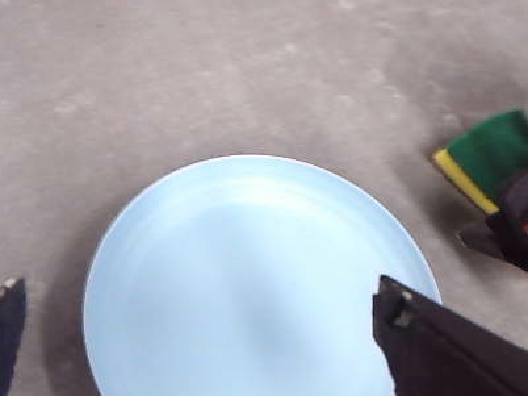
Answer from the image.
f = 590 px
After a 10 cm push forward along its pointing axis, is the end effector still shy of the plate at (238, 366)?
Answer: yep
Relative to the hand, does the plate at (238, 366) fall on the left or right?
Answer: right
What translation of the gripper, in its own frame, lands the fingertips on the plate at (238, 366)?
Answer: 2.1 cm to the right, 14.4 cm down and 16.1 cm forward
